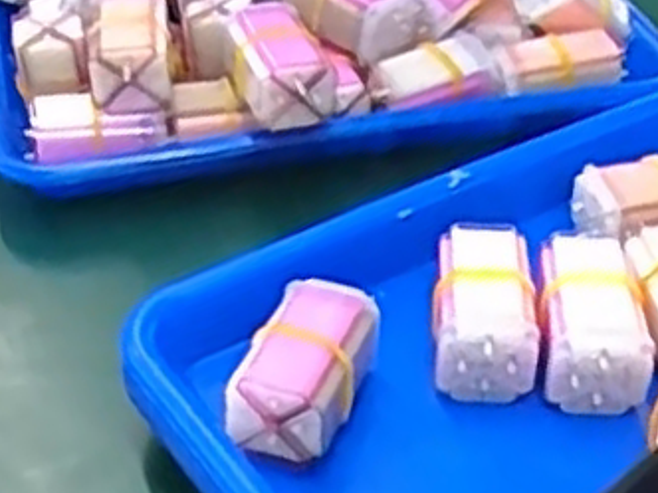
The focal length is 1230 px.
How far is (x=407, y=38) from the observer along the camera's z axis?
1.896 ft

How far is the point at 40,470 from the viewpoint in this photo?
43.5 cm

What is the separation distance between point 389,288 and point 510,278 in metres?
0.06

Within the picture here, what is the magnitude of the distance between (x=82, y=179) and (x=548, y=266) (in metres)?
0.21

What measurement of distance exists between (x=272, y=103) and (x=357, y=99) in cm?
5.8

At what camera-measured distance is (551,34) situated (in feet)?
1.96

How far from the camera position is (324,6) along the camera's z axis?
57.9 cm

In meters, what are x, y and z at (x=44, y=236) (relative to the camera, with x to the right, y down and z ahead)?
(-0.125, -0.004, 0.543)

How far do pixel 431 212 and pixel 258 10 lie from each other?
13.3 cm

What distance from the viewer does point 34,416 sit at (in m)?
0.45

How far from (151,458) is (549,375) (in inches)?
5.74

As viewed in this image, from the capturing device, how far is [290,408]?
1.282ft

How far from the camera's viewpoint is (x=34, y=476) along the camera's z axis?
43.3 centimetres

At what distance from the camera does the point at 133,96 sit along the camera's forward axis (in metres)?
0.53

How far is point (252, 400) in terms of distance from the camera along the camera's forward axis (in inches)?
15.42

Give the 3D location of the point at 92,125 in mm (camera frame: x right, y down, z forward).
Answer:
(-103, -53, 537)

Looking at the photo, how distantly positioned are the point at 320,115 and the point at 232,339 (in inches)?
4.87

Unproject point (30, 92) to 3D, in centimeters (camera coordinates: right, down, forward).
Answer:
(-13.5, -7.0, 55.6)
